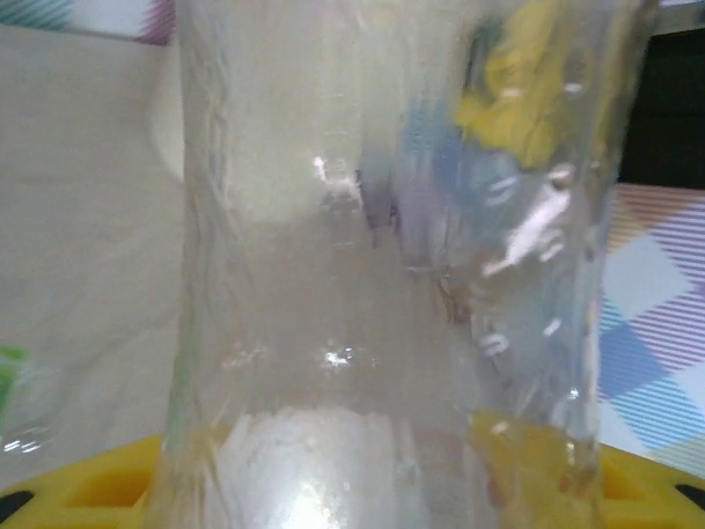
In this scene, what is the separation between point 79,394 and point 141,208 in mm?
180

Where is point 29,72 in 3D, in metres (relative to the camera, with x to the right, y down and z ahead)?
(-0.301, -0.179, 0.416)

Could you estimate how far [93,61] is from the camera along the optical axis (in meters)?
0.476

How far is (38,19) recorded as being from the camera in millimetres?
456

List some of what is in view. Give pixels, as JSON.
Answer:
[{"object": "bottle", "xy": [387, 278]}]

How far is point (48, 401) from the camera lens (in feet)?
0.923

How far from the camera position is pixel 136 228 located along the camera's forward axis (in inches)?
15.57

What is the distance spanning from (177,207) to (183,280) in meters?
0.084

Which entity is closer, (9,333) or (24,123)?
(9,333)

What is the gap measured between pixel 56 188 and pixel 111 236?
2.30 inches

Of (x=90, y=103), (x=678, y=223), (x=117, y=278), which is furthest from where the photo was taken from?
(x=678, y=223)

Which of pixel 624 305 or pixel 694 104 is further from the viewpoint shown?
pixel 624 305

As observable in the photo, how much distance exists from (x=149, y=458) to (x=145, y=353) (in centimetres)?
29.8

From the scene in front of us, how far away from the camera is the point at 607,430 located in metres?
0.661

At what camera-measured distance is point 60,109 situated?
1.361 feet

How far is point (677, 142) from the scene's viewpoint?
0.522 feet

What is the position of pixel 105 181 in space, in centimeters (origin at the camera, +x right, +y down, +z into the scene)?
(-22.1, -7.5, 40.2)

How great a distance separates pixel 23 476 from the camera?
25.4cm
